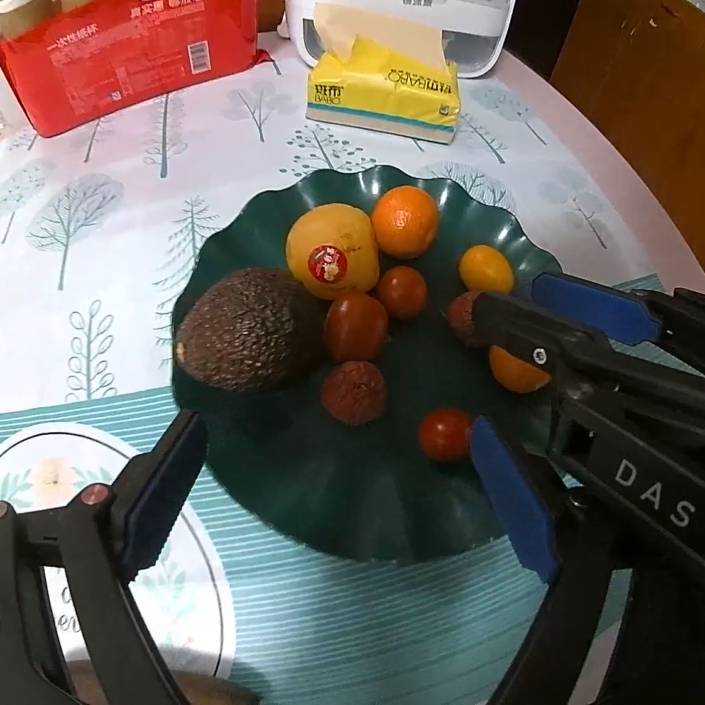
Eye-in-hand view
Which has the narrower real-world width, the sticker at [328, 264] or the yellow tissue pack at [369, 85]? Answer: sticker
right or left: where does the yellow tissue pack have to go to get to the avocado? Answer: left
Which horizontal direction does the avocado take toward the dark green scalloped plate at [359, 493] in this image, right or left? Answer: right
